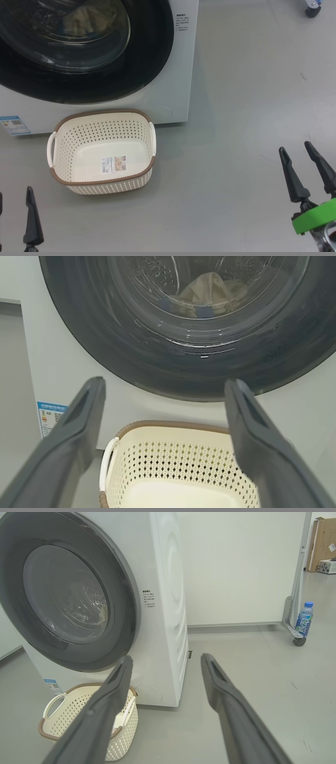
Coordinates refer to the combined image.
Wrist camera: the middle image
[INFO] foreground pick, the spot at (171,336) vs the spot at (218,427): spot at (171,336)
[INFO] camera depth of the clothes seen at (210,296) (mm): 516
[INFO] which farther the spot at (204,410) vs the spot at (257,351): spot at (204,410)
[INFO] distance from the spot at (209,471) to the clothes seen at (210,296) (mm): 350
